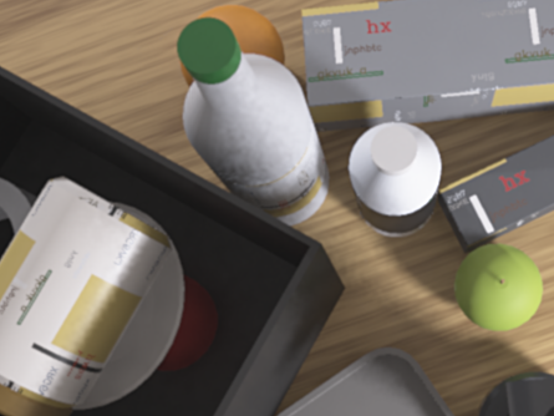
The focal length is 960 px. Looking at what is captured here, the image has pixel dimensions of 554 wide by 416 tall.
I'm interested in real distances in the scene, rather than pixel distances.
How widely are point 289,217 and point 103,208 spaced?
198 millimetres

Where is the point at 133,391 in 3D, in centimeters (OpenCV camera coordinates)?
(-11.0, 14.1, 75.2)

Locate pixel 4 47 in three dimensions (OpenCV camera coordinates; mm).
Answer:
(-231, -136, 827)

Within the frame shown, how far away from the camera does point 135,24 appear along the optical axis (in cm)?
81.6

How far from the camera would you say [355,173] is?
0.650 m

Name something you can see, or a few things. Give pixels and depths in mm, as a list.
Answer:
- box [448, 56]: 702 mm
- bottle [395, 178]: 624 mm

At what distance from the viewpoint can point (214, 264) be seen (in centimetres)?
76.3

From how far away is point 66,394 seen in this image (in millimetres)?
577

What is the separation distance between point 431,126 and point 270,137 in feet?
0.780

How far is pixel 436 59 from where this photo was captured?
0.703 metres

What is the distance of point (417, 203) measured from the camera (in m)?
0.645

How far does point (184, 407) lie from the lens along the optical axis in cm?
74.4

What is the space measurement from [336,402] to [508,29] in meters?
0.308

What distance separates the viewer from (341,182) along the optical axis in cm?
76.6
